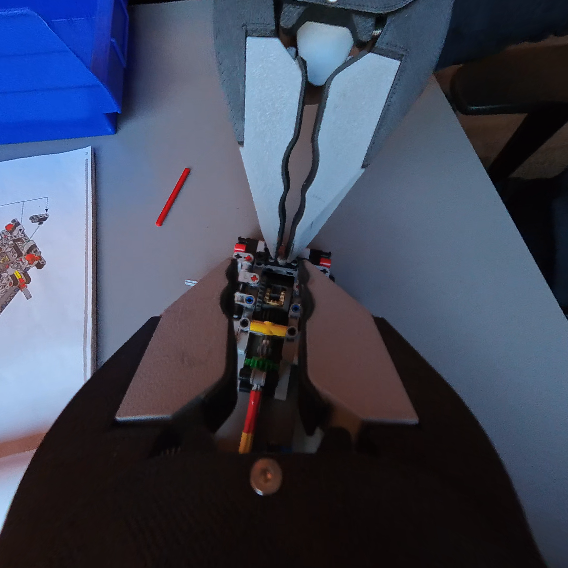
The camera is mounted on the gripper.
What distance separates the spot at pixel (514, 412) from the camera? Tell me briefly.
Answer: Estimated at 197 millimetres.
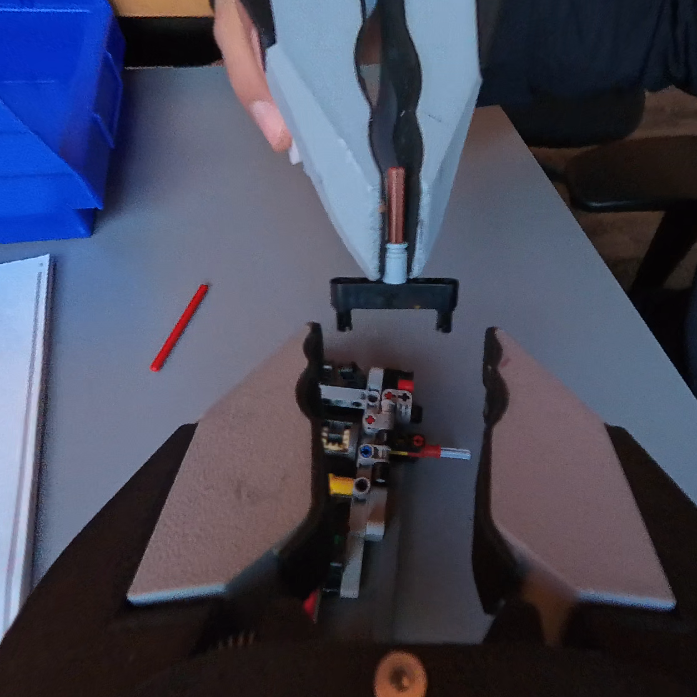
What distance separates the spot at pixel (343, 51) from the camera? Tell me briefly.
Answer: Estimated at 126 millimetres.
